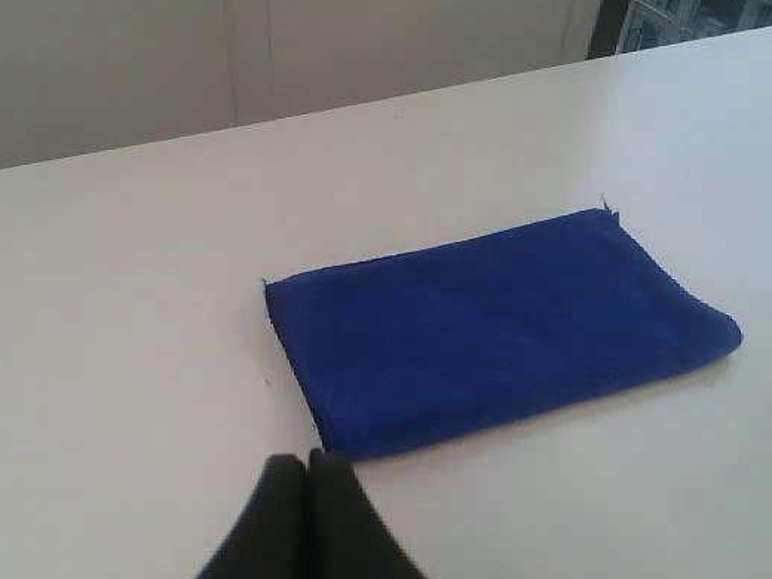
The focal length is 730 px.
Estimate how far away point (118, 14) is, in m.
0.868
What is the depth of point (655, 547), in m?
0.394
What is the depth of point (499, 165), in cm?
67.9
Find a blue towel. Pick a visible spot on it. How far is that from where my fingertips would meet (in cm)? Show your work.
Where the fingertips would meet: at (305, 507), depth ~ 12.0 cm
Blue towel: at (499, 325), depth ~ 50.8 cm
Ahead = object depth - fingertip depth = 50.8 - 12.0 = 38.8 cm
Right of the fingertips ~ 14.0 cm
Down from the fingertips ~ -2.3 cm
Distance = sqrt(ahead**2 + right**2 + down**2) = sqrt(38.8**2 + 14.0**2 + (-2.3)**2) = 41.3 cm
